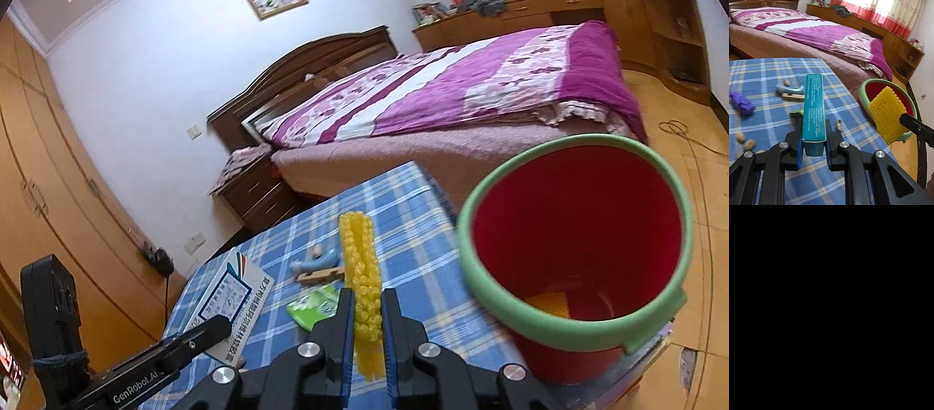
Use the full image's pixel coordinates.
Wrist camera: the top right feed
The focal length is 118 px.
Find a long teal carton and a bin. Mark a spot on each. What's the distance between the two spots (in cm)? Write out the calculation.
Long teal carton: pixel (813, 107), depth ≈ 11.4 cm
Bin: pixel (863, 90), depth ≈ 33.2 cm
Difference in the image plane ≈ 14.5 cm
Depth difference = 33.2 − 11.4 = 21.8 cm
Distance = √(difference in the image plane² + depth difference²) = √(14.5² + 21.8²) = 26.2 cm
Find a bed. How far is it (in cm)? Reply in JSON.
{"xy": [817, 34], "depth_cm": 91.1}
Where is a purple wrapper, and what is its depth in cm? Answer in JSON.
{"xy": [742, 102], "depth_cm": 20.2}
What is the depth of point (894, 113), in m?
0.154
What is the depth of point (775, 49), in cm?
89.9
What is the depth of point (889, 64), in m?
2.368
